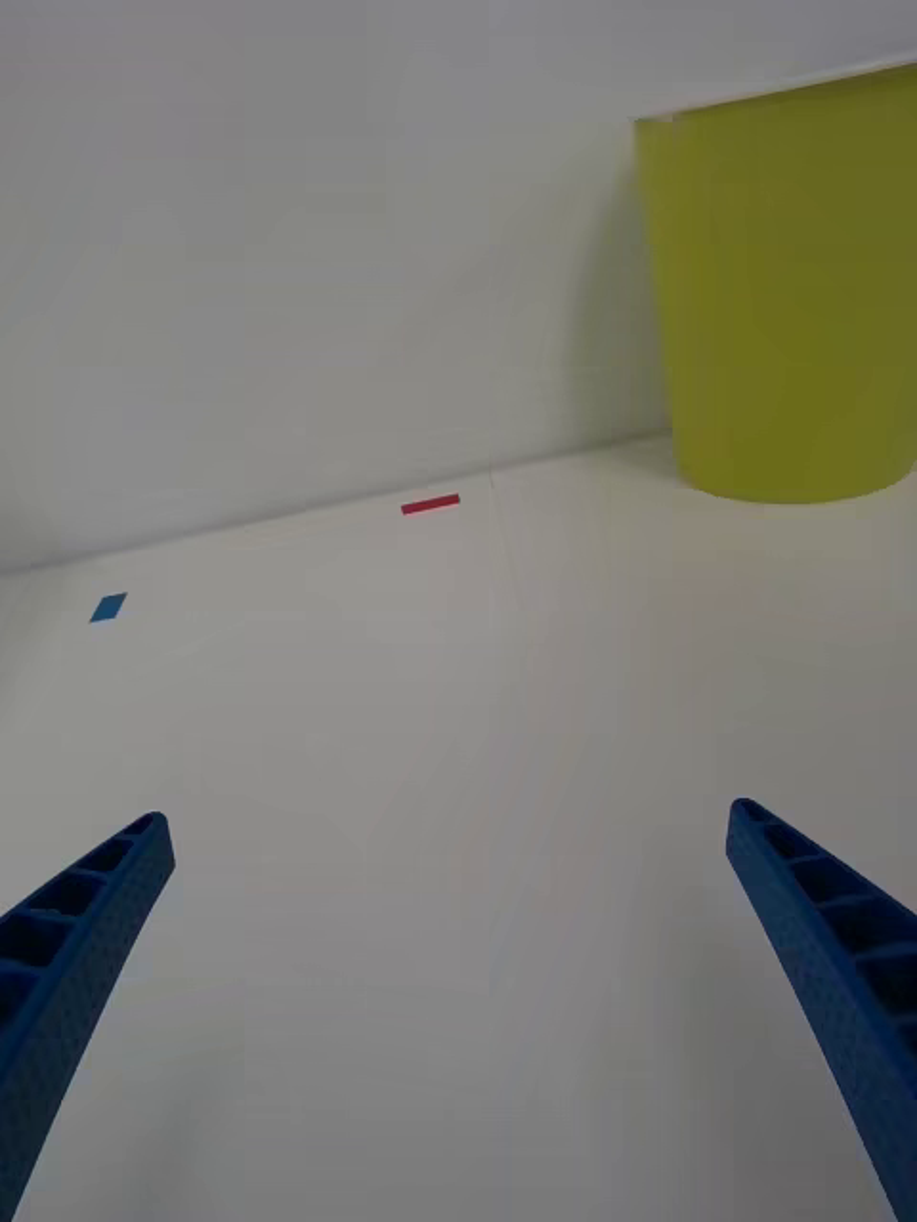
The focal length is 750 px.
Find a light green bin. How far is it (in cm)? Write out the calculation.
Pixel: (784, 308)
Edges: (774, 94), (808, 503)
Apparent size = sqrt((808 - 774)**2 + (503 - 94)**2) = 410 px
Physical size ~ 22.9 cm
Depth = focal length * physical size / apparent size = 750 * 22.9 / 410 = 41.9 cm
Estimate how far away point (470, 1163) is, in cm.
19.9
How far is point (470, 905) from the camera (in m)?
0.27
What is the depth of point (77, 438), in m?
0.58
